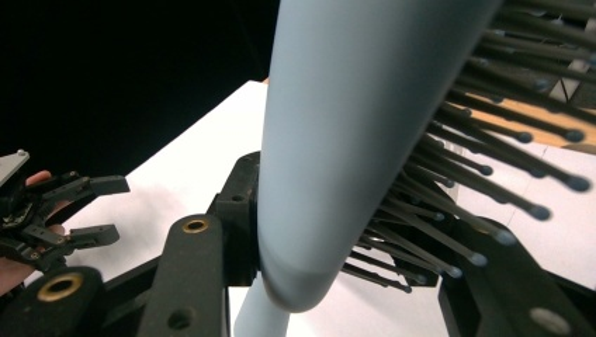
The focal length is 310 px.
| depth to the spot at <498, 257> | 6.4 cm. |
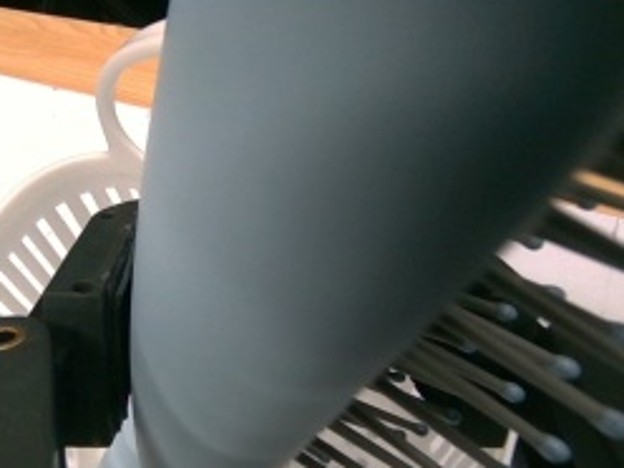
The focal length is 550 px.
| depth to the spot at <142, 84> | 34.7 cm. |
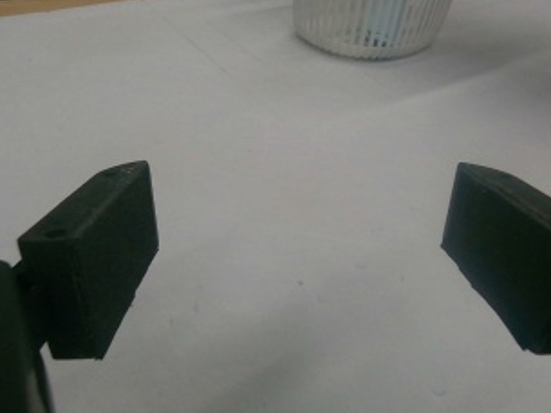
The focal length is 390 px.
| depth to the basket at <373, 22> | 27.3 cm. |
